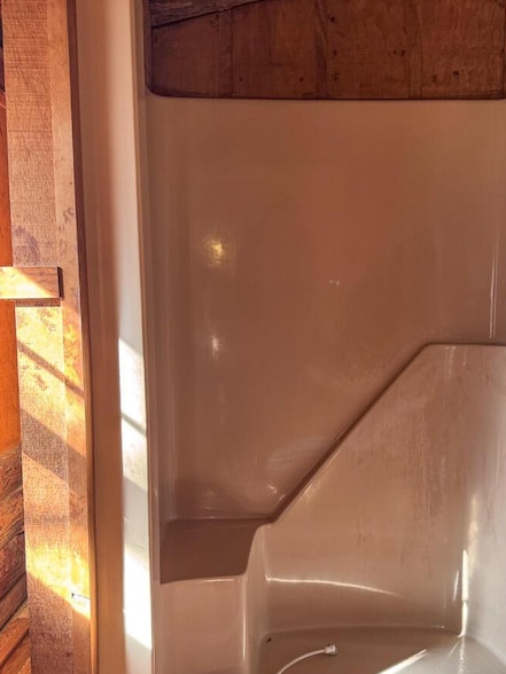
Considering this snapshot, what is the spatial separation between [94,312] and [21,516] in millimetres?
1705

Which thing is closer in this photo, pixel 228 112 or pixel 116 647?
pixel 116 647

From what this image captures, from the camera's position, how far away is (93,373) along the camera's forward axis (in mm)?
1462

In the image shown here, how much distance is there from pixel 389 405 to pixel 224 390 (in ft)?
2.05

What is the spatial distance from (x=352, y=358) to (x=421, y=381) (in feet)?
0.92

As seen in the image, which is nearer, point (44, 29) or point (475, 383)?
point (44, 29)

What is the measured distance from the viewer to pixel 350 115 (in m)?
2.26

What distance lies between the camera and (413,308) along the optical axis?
7.55 ft

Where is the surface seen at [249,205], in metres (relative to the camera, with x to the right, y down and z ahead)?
(-0.01, -0.49, 2.30)

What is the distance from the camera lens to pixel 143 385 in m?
1.45

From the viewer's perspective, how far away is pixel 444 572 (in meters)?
2.18

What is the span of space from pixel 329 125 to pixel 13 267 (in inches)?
52.7

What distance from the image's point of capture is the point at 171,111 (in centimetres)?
226

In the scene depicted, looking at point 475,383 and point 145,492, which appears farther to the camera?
point 475,383

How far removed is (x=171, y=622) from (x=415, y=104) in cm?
195

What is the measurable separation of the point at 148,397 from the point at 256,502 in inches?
39.4

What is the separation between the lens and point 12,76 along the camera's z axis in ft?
4.59

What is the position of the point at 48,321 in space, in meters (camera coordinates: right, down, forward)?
(-0.47, -0.03, 1.43)

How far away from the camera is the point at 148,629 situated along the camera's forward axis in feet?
4.79

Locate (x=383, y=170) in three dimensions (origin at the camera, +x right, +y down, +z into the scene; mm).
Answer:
(489, -619, 2274)

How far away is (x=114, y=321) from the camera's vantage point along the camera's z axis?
4.74 ft
